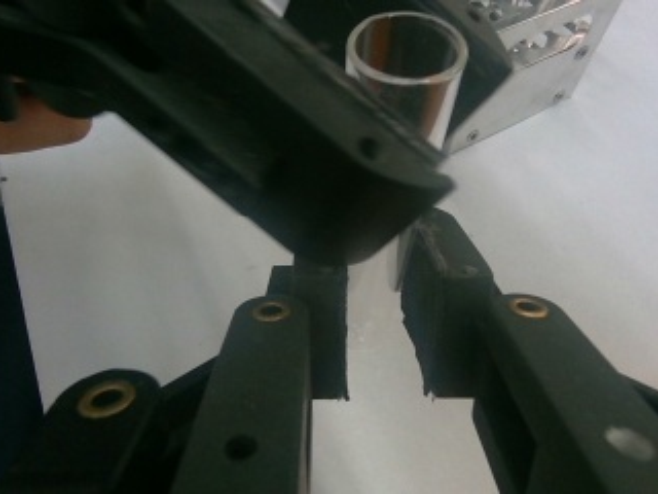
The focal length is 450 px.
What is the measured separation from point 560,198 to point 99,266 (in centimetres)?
24.5

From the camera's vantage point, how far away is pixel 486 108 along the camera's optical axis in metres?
0.24

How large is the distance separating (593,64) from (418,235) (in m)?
0.30

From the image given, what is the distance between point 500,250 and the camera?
224mm

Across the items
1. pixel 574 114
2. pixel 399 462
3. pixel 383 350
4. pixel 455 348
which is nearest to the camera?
pixel 455 348

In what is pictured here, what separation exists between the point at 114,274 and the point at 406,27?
200 mm

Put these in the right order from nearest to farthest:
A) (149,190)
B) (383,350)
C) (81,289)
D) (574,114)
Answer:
(383,350) < (81,289) < (149,190) < (574,114)

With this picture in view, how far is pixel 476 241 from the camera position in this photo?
227 mm

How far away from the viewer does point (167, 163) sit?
0.859 feet

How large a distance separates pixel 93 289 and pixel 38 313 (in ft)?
0.09

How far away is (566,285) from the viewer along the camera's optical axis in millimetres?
213

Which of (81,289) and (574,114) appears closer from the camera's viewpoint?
(81,289)

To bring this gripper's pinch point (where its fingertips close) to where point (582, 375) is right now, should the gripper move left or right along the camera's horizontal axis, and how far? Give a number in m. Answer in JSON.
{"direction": "right", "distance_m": 0.021}

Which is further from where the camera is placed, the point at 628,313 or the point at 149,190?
the point at 149,190

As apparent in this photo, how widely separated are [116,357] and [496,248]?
0.19 meters

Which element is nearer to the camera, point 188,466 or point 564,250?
point 188,466

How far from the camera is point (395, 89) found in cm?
7.1

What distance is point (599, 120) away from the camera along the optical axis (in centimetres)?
27.3

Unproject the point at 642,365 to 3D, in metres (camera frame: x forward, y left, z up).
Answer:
(0.190, -0.137, -0.052)

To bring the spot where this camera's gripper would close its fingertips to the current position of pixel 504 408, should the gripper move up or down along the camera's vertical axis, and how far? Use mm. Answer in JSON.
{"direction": "down", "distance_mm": 19}

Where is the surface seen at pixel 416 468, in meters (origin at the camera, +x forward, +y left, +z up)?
(0.172, -0.034, -0.086)

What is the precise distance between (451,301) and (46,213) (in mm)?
246

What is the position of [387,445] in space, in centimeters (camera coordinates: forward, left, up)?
(17.7, -2.4, -7.9)

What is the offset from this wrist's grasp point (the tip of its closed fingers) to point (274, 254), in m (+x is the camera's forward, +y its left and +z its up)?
(0.115, 0.039, 0.003)

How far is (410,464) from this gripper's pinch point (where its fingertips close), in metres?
0.10

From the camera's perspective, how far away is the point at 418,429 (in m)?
0.18

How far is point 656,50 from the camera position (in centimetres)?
30.9
